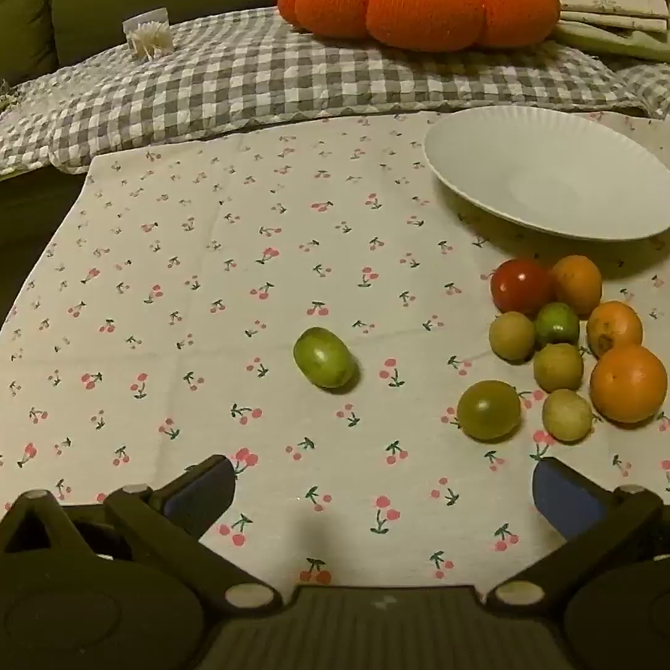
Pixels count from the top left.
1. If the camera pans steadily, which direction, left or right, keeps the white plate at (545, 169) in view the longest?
right
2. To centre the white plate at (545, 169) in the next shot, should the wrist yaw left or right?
right
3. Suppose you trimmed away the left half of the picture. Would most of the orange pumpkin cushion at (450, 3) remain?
yes
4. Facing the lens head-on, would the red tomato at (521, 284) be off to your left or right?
left
